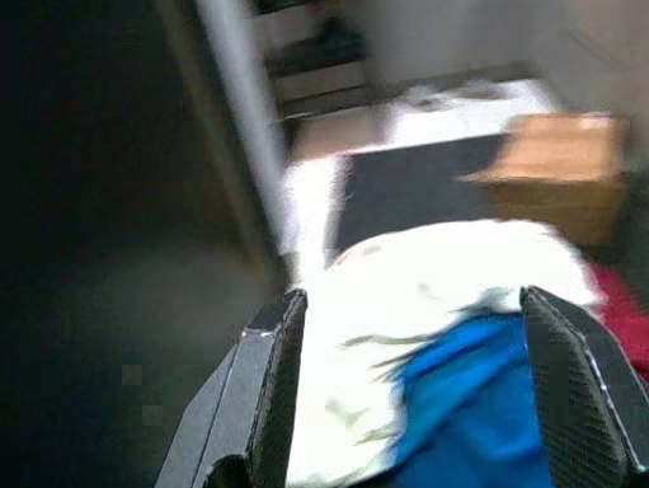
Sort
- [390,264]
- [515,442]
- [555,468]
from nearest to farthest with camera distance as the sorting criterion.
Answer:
[555,468], [515,442], [390,264]

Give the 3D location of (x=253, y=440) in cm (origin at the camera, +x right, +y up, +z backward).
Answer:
(-0.9, -2.6, -7.1)

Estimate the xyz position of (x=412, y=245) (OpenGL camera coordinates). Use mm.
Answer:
(84, -2, -500)

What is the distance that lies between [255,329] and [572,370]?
5.2 centimetres

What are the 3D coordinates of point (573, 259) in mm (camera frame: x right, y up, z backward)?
(216, -14, -445)

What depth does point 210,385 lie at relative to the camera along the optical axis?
0.08 m

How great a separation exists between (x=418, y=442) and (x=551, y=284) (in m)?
0.16

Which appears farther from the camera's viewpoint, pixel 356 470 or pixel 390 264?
pixel 390 264

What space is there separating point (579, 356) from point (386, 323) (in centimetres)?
31.7

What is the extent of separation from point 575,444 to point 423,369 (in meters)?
0.29

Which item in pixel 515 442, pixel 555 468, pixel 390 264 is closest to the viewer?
pixel 555 468

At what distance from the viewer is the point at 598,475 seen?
0.231 ft

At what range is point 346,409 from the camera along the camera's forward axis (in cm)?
36.9

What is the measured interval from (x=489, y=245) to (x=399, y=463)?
207mm

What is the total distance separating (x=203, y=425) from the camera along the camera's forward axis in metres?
0.07

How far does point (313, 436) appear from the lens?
371 millimetres

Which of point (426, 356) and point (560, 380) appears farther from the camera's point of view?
point (426, 356)

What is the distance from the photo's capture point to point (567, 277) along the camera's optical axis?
411 mm

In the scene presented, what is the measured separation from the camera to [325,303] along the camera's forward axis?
462 mm

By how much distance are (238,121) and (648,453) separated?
108.5 cm

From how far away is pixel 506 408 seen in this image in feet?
1.09

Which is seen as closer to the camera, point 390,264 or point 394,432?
point 394,432

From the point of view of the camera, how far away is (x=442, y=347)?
1.195 feet
